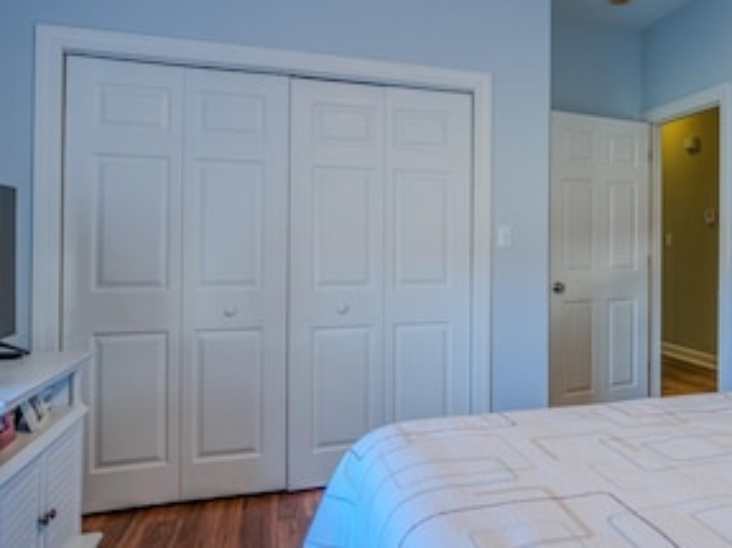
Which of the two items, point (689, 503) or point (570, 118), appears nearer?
point (689, 503)

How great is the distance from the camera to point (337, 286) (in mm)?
3067

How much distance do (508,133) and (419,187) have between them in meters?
0.53

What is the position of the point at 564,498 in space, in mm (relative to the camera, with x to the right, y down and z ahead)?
(390, 435, 1151)

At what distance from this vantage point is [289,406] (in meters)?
3.07

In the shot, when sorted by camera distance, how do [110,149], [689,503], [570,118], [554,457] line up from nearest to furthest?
[689,503], [554,457], [110,149], [570,118]

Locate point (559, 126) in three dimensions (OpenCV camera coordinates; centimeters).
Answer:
(118, -90, 350)

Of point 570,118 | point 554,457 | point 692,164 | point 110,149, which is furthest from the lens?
point 692,164

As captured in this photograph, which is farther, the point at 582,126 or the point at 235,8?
the point at 582,126

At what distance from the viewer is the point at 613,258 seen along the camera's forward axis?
143 inches

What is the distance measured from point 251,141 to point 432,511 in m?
2.18

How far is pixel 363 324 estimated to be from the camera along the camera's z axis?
3.09 m

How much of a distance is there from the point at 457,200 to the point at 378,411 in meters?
1.10

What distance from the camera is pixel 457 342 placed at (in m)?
3.12

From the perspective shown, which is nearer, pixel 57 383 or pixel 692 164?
pixel 57 383

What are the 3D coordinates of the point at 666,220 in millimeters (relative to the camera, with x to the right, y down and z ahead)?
(2984, -528, 5528)

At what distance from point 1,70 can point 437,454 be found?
2.40 metres

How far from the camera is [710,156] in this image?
193 inches

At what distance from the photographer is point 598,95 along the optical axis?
3711 mm

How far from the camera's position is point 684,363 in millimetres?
5213

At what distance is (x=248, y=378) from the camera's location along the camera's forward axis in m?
3.05

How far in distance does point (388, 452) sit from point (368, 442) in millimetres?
145

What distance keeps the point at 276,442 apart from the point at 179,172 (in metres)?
1.28
